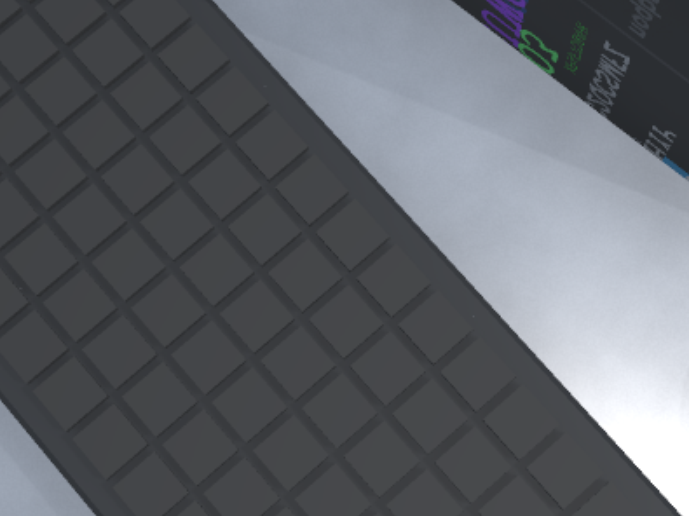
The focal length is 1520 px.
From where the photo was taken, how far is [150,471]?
0.449 m

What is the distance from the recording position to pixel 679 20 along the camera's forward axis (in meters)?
0.385

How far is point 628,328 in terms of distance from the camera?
468mm

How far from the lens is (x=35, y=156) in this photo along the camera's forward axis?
0.472 metres

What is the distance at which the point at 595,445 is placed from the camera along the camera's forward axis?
447 mm

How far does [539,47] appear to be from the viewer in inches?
18.59

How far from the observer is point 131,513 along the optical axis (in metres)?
0.450

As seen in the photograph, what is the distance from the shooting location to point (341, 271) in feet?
1.517

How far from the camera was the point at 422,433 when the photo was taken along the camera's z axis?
0.447 metres

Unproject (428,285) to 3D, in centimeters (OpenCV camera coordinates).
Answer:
(2.5, 0.8, 45.7)
